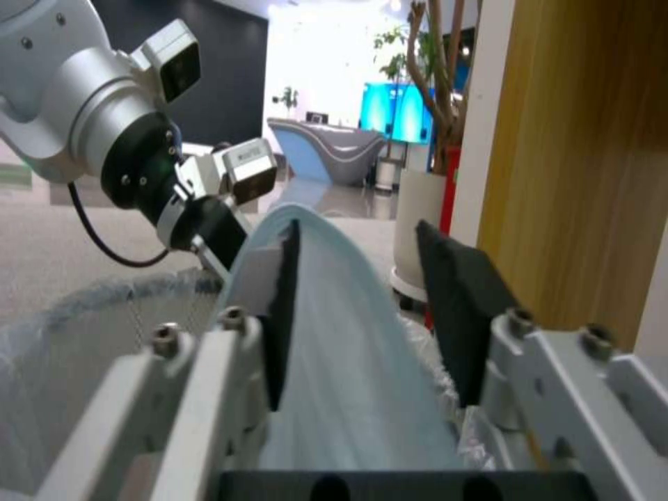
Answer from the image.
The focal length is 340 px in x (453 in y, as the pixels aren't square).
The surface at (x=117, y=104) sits 24.7 centimeters from the camera.
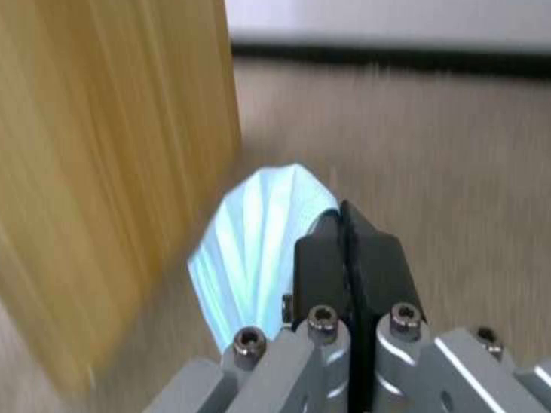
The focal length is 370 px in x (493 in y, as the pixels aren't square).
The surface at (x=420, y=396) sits 8.4 centimeters from the camera.
